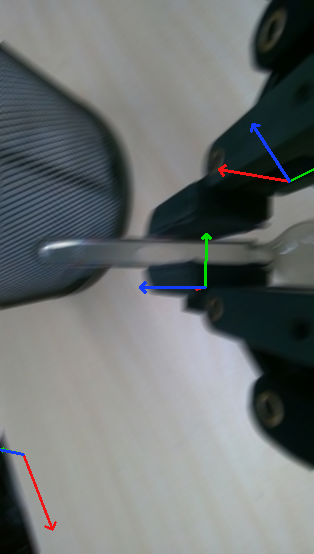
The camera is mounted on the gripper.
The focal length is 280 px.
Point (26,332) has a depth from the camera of 33.7 cm.
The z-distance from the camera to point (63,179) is 18.1 cm.
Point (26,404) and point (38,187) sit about 28.7 cm from each other.
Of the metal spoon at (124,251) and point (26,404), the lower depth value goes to the metal spoon at (124,251).
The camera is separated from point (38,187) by 16.7 cm.
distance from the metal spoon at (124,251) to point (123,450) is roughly 23.7 cm
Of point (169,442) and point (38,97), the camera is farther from point (169,442).
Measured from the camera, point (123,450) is 25.7 cm away.
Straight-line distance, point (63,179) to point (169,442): 21.4 cm.
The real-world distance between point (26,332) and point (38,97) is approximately 25.4 cm.
